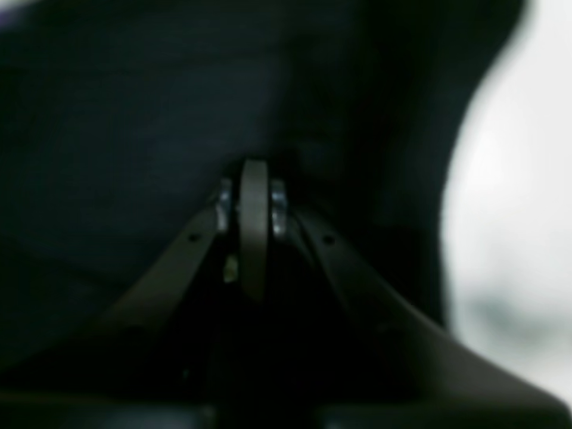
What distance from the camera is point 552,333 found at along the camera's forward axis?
11.5cm

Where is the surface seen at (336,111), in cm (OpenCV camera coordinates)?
(1.8, -3.7, 11.8)

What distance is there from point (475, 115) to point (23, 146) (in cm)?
19.7

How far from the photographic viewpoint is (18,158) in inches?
6.07

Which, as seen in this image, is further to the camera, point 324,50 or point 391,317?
point 324,50

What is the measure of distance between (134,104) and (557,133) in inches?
6.01

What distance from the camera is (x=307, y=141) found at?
123 mm

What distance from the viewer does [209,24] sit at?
12.3cm

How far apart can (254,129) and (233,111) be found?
1.1cm

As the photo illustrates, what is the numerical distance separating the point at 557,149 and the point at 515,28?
0.127 ft

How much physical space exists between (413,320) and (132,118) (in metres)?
0.132

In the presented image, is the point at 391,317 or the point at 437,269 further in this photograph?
the point at 437,269

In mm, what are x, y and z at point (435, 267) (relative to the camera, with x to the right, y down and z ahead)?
(52, 19, 120)

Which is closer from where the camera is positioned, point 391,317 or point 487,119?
point 391,317

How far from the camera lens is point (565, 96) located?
0.104 m

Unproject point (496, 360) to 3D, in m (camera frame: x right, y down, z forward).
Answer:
(0.073, 0.051, 0.121)

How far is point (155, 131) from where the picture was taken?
13.5 cm

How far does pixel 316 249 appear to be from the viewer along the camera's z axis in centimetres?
8.2

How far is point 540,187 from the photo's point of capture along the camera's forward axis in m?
0.109

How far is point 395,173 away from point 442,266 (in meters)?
0.037

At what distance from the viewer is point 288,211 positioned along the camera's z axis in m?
0.101
